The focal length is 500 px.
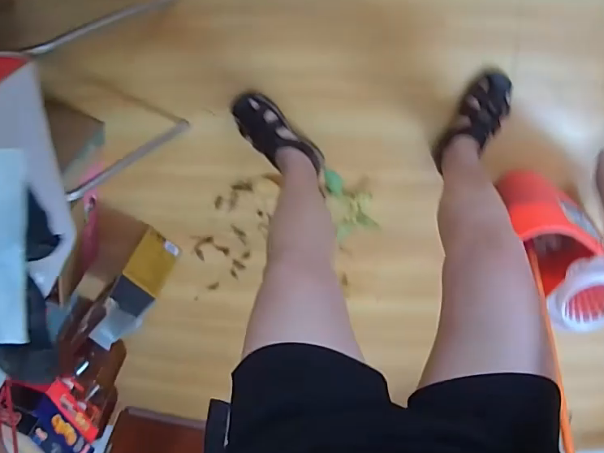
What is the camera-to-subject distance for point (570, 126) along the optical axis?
3.456ft

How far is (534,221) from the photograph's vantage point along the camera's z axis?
1.00 m

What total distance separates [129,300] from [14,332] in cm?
93.0

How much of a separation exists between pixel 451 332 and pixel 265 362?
0.25m

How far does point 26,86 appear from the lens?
70.4 centimetres

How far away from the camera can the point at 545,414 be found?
508 mm

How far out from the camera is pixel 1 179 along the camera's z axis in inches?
17.86

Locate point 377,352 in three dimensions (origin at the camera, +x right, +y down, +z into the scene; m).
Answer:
(0.245, 0.427, 1.636)

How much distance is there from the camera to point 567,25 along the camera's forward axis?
91.4cm

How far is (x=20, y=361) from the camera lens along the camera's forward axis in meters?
0.53

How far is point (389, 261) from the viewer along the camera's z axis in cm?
138.6

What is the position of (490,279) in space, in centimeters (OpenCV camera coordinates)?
(24.3, 7.3, 62.0)

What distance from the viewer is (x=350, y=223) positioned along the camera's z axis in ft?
4.35

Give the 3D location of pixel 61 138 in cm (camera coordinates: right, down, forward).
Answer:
(-69.1, -23.0, 129.5)
